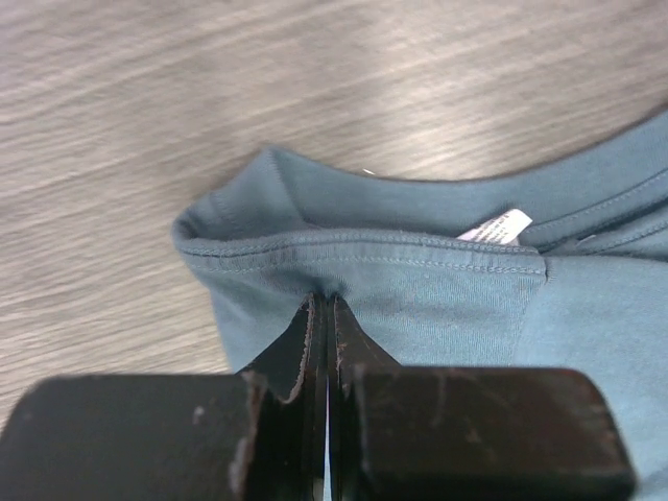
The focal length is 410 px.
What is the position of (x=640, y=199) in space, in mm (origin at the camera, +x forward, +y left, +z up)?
(154, -116, 20)

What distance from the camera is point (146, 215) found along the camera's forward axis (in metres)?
0.147

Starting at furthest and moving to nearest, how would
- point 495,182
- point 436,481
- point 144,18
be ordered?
1. point 495,182
2. point 144,18
3. point 436,481

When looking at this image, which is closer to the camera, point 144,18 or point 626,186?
point 144,18

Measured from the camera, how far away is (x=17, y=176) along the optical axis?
14.1 cm

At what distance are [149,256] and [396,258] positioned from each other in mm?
91

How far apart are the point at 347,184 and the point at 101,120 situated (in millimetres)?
86

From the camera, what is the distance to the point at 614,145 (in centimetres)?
14.6

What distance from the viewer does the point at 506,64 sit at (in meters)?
0.137

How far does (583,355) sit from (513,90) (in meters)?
0.114

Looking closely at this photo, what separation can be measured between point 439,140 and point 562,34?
0.051m

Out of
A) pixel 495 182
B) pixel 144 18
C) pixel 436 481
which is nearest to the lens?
pixel 436 481

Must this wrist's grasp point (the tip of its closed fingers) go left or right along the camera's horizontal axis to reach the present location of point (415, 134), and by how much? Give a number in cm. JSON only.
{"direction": "right", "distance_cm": 3.2}

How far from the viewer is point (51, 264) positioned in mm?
151

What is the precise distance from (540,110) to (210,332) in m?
0.148

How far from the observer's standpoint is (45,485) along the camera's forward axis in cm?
2.9

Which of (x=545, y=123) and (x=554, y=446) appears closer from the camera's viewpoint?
(x=554, y=446)

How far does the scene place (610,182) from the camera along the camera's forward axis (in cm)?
15.1

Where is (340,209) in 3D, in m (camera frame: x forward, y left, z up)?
(0.151, -0.002, 0.016)

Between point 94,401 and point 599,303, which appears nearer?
point 94,401

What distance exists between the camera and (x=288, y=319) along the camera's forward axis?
0.510 ft

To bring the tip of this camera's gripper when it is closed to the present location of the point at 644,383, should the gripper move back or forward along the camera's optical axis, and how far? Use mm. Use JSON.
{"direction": "forward", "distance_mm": 30}

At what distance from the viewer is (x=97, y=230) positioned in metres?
0.148

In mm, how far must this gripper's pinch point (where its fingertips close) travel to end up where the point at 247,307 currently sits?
30

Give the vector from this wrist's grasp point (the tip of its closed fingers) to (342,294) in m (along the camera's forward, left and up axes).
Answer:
(0.003, -0.006, 0.003)

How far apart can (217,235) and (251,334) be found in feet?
0.133

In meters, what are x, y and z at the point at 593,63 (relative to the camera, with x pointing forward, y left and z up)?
(0.138, -0.088, 0.064)
